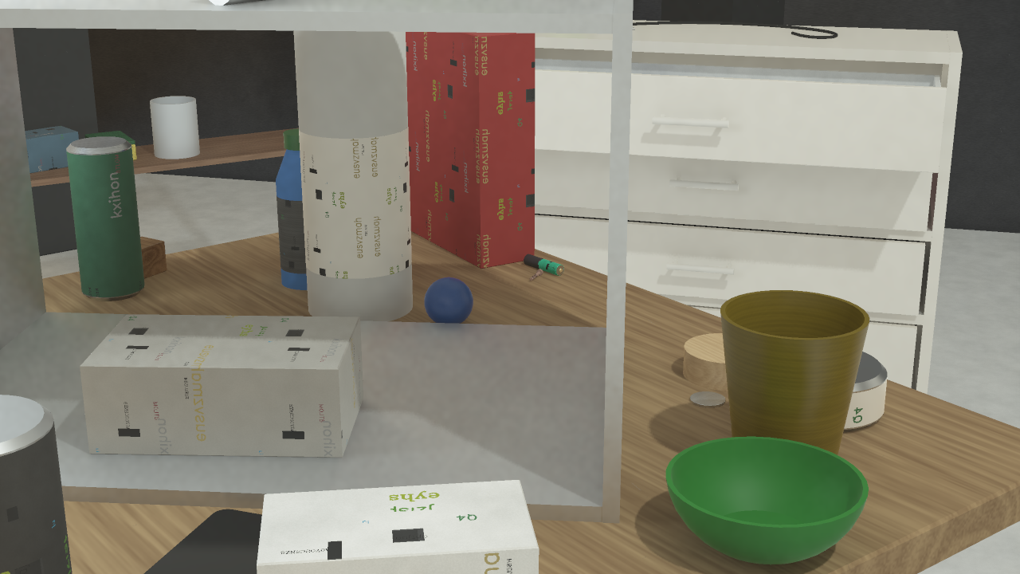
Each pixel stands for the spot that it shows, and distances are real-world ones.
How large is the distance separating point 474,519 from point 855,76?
1.664 metres

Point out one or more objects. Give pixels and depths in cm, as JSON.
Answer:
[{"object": "ball", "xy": [449, 300], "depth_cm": 108.5}, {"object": "cup", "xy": [791, 369], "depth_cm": 80.5}]

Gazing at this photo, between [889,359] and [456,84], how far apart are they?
48.33 inches

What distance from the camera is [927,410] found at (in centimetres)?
94.7

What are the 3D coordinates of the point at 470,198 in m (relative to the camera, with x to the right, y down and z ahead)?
(-0.036, -0.081, 1.245)

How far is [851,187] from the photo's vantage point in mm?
2148

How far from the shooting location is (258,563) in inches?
23.67

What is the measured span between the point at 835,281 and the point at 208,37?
2529 mm

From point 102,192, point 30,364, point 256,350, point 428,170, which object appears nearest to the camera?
point 256,350

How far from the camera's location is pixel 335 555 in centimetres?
60.8

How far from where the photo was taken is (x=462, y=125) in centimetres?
123.5

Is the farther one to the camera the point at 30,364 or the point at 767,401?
the point at 30,364

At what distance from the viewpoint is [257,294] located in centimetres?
118.4

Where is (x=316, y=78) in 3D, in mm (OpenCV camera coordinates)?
(-149, -161, 1052)

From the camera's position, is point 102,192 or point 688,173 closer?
point 102,192

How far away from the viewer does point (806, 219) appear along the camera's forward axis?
2.183m

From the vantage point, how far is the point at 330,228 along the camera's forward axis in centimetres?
108.8

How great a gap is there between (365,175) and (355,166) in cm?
1.1
